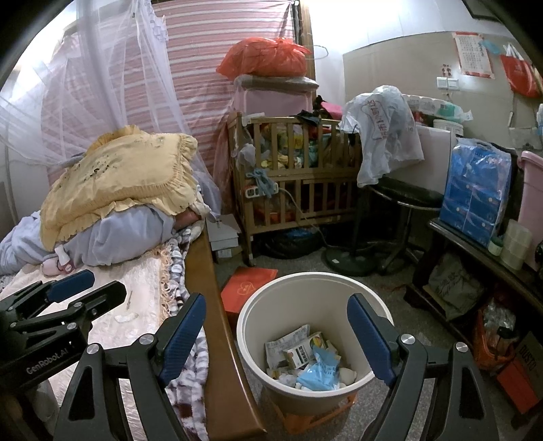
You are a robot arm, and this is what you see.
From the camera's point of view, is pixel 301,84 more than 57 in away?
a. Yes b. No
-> b
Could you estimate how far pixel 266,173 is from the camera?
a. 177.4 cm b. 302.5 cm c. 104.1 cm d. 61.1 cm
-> c
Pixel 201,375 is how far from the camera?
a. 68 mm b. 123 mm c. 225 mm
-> c
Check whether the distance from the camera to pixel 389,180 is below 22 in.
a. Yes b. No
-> b
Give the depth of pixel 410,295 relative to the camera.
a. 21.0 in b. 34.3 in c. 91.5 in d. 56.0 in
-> b
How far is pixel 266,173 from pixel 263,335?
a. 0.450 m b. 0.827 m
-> b
